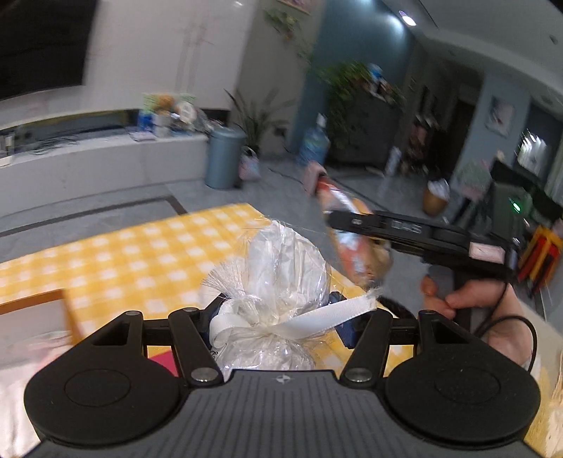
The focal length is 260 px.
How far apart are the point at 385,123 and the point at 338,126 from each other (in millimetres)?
859

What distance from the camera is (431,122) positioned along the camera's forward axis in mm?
4206

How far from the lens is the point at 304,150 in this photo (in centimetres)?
250.7

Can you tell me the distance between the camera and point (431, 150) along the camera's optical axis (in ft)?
14.948

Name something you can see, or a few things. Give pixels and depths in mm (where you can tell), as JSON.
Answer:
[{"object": "grey bin", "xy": [225, 158], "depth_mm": 1594}, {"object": "wooden box", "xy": [38, 317]}, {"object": "white ribbon", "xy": [327, 313]}, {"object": "yellow checked tablecloth", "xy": [140, 254], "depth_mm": 448}]

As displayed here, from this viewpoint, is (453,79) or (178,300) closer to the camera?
(178,300)

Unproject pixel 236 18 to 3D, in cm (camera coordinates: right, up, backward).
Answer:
(-34.1, 159.2, -140.8)

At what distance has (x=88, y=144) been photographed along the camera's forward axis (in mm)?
1174

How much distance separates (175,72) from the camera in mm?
1414

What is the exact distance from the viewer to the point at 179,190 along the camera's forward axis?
155.6 cm

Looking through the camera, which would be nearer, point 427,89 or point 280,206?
point 280,206

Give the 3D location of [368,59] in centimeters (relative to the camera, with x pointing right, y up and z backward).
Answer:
(101.2, 210.1, -250.2)

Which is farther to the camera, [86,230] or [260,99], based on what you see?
[260,99]

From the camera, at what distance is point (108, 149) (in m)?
1.218

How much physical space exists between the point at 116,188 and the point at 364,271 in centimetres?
162.1

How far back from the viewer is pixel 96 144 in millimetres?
1192

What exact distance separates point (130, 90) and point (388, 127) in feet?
9.672

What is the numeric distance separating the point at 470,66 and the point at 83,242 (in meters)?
5.302
